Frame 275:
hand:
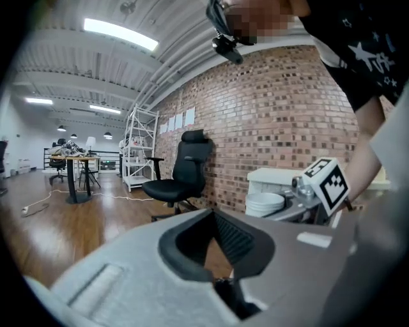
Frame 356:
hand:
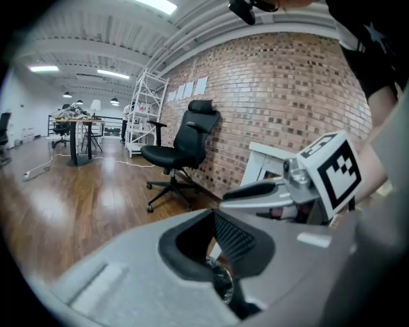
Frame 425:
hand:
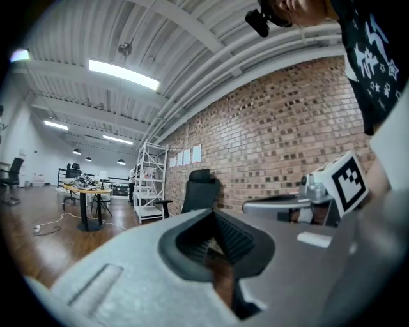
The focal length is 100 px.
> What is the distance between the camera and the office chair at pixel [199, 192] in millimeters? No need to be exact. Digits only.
1128
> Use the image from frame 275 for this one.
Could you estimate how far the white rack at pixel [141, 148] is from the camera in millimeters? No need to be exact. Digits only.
1875
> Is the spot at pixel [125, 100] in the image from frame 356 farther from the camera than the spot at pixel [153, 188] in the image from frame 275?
yep
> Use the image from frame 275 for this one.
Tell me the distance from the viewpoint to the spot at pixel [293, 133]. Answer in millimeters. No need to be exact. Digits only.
650
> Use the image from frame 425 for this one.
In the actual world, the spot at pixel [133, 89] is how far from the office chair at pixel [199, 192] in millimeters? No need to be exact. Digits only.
2256
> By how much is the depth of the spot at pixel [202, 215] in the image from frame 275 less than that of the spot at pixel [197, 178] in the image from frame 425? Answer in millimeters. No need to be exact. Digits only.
1097
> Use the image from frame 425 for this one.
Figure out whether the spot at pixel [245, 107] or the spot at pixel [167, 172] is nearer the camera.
spot at pixel [245, 107]
